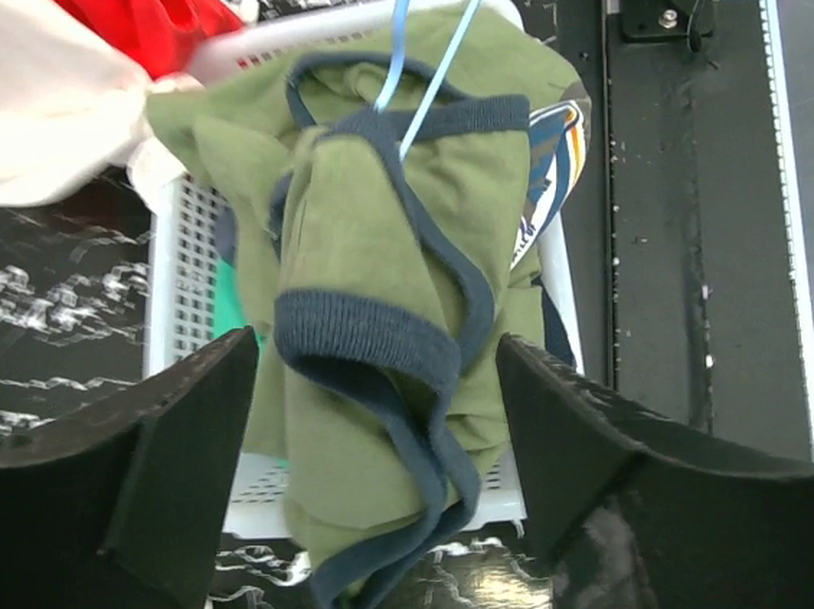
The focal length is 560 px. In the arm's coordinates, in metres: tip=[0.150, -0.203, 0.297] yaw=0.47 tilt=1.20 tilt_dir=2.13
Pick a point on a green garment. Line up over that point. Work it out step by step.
Green garment: pixel (235, 136)
Going straight down, the gripper lands at: (413, 378)
Error right in the picture ≈ -0.117 m
Error up in the picture ≈ 0.152 m
Picture right, in the arm's axes = (cos(yaw), sin(yaw)) = (cos(0.47), sin(0.47)) = (0.892, 0.453)
Picture up, in the arm's axes = (-sin(yaw), cos(yaw)) = (-0.453, 0.892)
Move = error right × picture right + error up × picture up = -0.117 × (0.892, 0.453) + 0.152 × (-0.453, 0.892) = (-0.173, 0.083) m
New position = tip + move = (0.150, -0.203) + (-0.173, 0.083) = (-0.023, -0.120) m
Distance to move = √((-0.173)² + 0.083²) = 0.192 m
Lined up already (within 0.02 m)? 0.192 ≥ 0.02, so no
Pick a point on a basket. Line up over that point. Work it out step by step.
Basket: pixel (182, 301)
Going straight down, the gripper lands at: (413, 378)
Error right in the picture ≈ -0.185 m
Error up in the picture ≈ 0.075 m
Picture right, in the arm's axes = (cos(yaw), sin(yaw)) = (cos(0.47), sin(0.47)) = (0.892, 0.453)
Picture up, in the arm's axes = (-sin(yaw), cos(yaw)) = (-0.453, 0.892)
Move = error right × picture right + error up × picture up = -0.185 × (0.892, 0.453) + 0.075 × (-0.453, 0.892) = (-0.199, -0.017) m
New position = tip + move = (0.150, -0.203) + (-0.199, -0.017) = (-0.049, -0.220) m
Distance to move = √((-0.199)² + (-0.017)²) = 0.200 m
Lined up already (within 0.02 m)? 0.200 ≥ 0.02, so no
